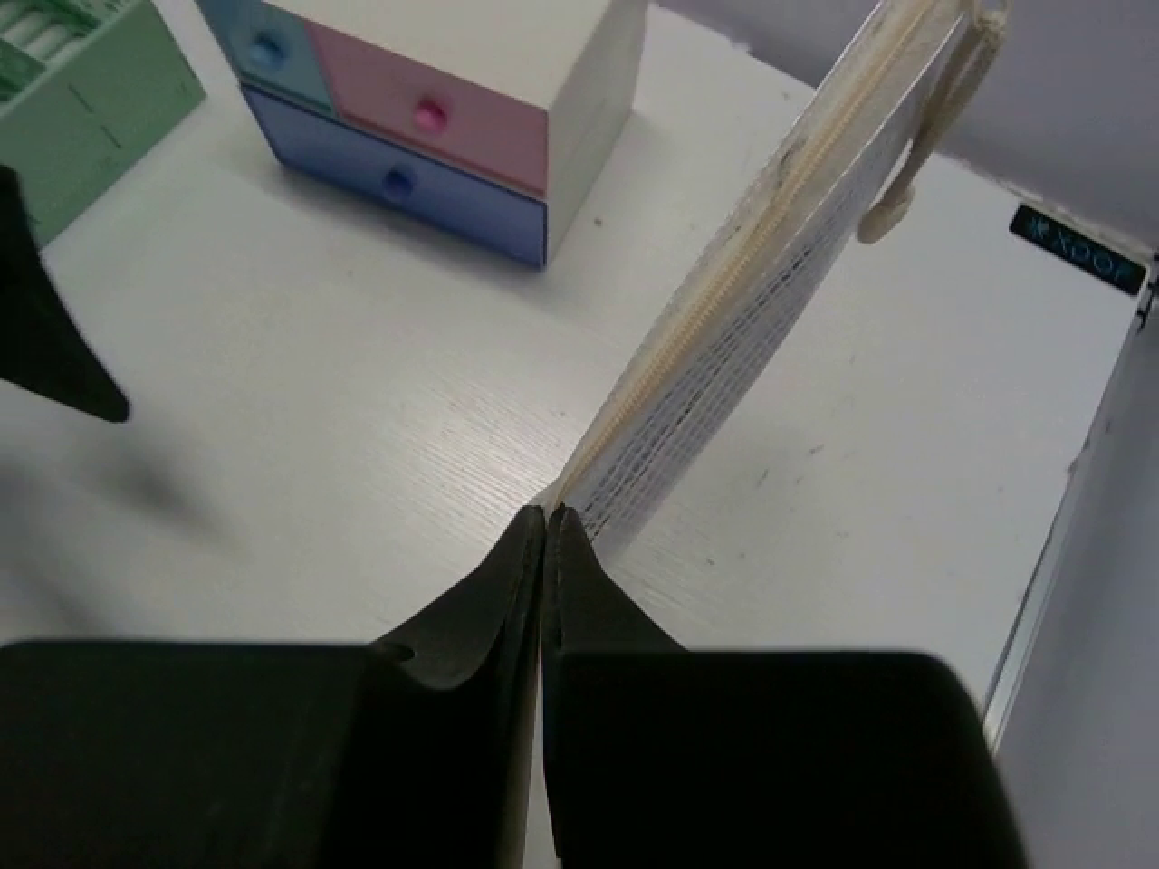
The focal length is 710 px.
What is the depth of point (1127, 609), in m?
0.444
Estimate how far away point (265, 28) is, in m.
0.412
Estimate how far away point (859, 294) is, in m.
0.534
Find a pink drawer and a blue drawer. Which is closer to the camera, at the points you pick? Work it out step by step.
Pink drawer: at (428, 109), depth ≈ 41.5 cm
Blue drawer: at (339, 154), depth ≈ 49.8 cm
Compare the depths: 41.5 < 49.8
Closer to the camera: pink drawer
